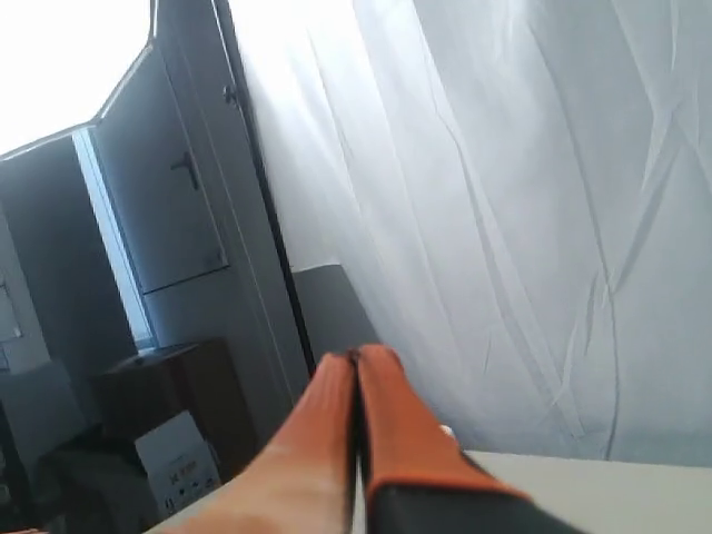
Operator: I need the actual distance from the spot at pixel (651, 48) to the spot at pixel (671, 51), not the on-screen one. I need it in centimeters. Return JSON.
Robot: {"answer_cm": 2.1}
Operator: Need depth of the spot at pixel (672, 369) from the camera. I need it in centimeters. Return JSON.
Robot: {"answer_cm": 67.0}
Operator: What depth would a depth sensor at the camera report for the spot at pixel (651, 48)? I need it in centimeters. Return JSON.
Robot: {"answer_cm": 59.6}
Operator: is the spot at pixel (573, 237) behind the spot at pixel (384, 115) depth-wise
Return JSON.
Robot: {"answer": false}
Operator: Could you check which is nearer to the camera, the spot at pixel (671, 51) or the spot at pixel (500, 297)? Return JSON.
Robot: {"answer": "spot at pixel (671, 51)"}
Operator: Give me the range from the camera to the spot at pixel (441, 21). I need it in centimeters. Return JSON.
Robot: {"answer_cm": 75.9}
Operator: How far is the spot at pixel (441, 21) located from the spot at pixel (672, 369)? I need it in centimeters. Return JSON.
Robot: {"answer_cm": 53.7}
